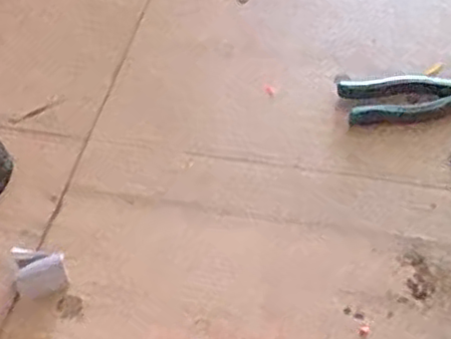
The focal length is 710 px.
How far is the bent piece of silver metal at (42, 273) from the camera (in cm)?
60.4
